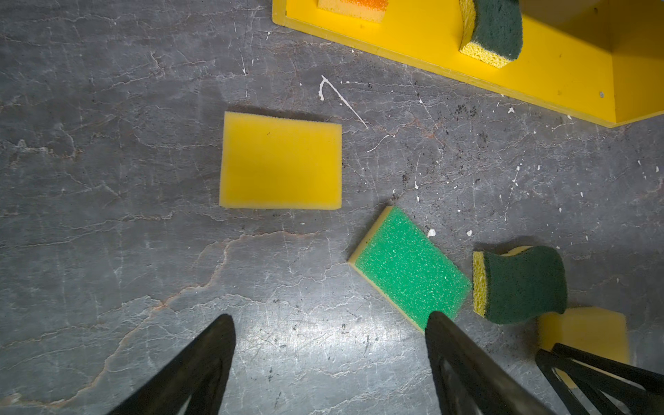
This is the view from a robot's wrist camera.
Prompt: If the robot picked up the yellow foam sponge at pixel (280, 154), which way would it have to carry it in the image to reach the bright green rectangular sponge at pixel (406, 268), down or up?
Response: down

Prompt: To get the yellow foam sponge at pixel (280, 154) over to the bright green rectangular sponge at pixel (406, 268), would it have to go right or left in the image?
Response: right

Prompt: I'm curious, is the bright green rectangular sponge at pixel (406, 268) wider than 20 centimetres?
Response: no

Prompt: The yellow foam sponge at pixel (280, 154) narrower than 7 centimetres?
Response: no

